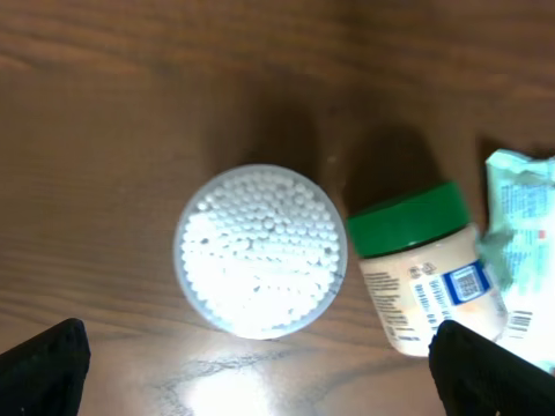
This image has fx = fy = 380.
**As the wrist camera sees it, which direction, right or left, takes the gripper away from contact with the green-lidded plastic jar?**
left

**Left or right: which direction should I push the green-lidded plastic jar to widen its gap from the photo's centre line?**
right

